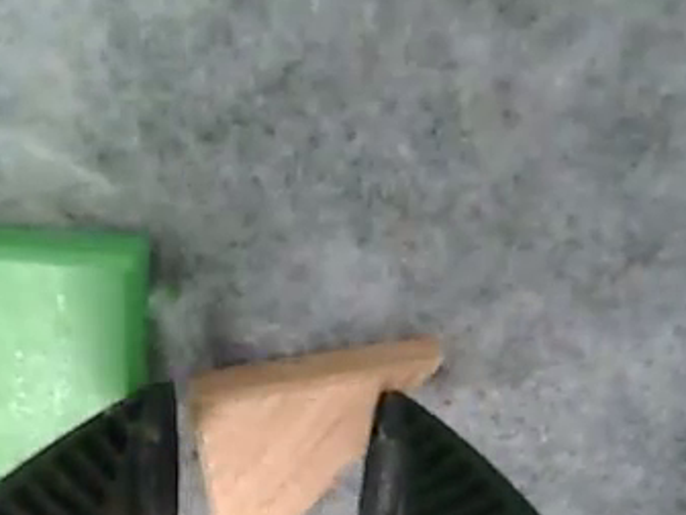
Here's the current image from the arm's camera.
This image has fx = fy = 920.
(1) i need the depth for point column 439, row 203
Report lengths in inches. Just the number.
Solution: 4.9
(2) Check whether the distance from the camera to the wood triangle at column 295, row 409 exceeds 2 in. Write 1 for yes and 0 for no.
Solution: 1
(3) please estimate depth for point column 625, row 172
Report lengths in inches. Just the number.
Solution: 4.9
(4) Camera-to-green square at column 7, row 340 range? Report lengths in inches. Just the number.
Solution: 4.7
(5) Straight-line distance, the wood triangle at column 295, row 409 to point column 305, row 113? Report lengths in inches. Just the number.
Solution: 1.6
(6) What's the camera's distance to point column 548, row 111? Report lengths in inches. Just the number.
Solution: 4.7
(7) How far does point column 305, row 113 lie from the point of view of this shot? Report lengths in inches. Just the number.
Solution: 4.6
